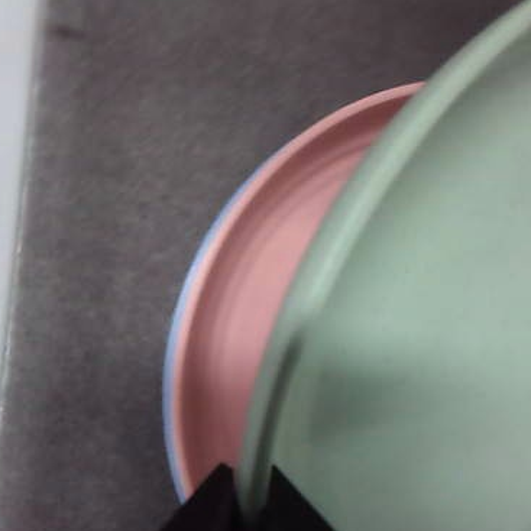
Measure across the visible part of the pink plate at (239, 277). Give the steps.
Real span ~ 12.0 cm
Opposite edges: (168, 455), (337, 111)
Span in the image = sqrt((337 - 168)**2 + (455 - 111)**2) = 383 px
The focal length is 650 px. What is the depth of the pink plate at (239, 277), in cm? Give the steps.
Distance from the camera = focal length * real span / span in the image = 650 * 12.0 / 383 = 20.4 cm
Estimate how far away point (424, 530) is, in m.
0.161
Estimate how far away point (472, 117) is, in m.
0.125
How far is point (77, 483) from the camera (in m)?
0.223
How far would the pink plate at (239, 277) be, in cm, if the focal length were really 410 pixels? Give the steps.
Distance from the camera = focal length * real span / span in the image = 410 * 12.0 / 383 = 12.8 cm
